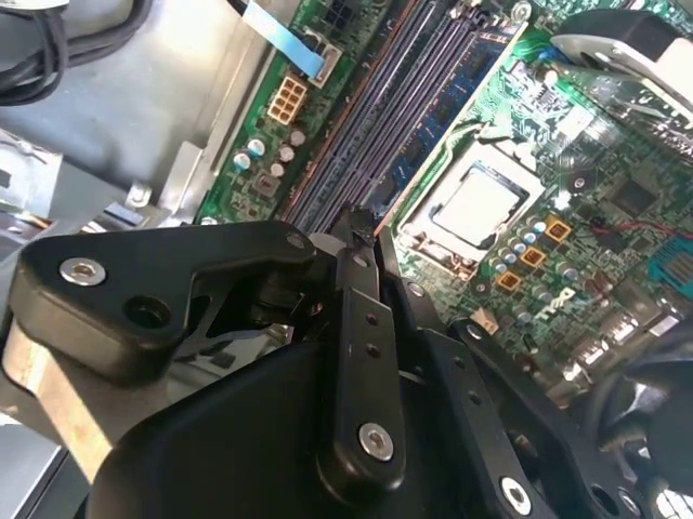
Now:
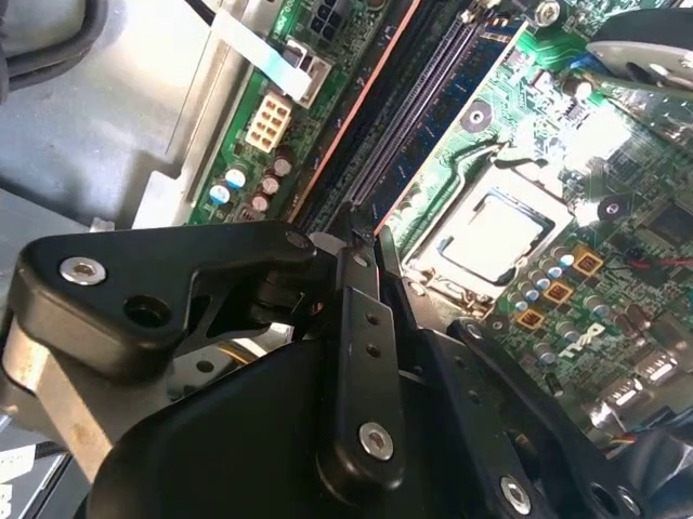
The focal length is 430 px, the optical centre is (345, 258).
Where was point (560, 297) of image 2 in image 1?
[534, 261]
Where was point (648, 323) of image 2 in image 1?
[610, 286]
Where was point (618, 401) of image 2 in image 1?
[588, 360]
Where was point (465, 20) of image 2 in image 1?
[453, 16]
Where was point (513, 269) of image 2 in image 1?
[494, 235]
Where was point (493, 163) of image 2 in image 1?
[476, 140]
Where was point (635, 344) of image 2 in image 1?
[600, 306]
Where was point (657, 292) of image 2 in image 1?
[620, 259]
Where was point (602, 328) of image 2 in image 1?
[573, 292]
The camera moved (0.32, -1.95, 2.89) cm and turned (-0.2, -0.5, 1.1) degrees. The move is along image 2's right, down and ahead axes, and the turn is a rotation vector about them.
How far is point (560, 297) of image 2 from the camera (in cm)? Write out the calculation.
Same point in image 1: (534, 261)
Lens distortion: small
With the camera's turn undone = (534, 261) rotated by (0.2, 0.5, -1.1) degrees = (539, 256)
Shift in y = 256 − 297 = -41 px
Pixels from centre = 256 − 258 = -2 px
Depth = (focal length × move down − pixels from centre × move ahead) ÷ shift = (430 × (-1.95) − (-2) × 2.89) ÷ (-41) = (-838.5 − (-5.78)) ÷ (-41) = -832.72 ÷ (-41) = 20.3 cm
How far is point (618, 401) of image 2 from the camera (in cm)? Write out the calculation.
Same point in image 1: (588, 360)
Lens distortion: small
With the camera's turn undone = (588, 360) rotated by (0.2, 0.5, -1.1) degrees = (595, 354)
Shift in y = 354 − 401 = -47 px
Pixels from centre = 354 − 258 = 96 px
Depth = (focal length × move down − pixels from centre × move ahead) ÷ shift = (430 × (-1.95) − 96 × 2.89) ÷ (-47) = (-838.5 − 277.44) ÷ (-47) = -1115.94 ÷ (-47) = 23.7 cm
